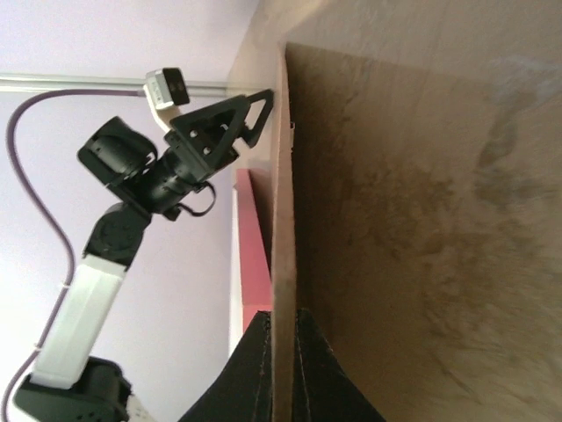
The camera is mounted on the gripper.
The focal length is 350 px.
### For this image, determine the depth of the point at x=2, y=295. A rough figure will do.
29 inches.

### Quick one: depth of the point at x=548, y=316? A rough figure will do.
5 inches.

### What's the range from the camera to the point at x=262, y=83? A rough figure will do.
19 inches.

